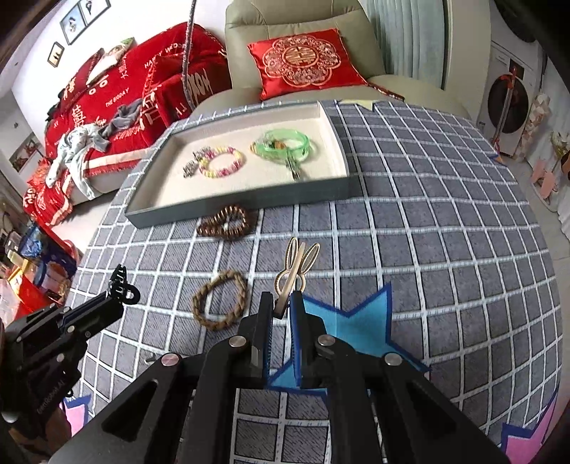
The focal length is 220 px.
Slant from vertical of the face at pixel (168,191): 89°
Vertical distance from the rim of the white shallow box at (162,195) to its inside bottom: 30 millimeters
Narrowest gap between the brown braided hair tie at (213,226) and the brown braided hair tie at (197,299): 38 millimeters
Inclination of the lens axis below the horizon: 54°
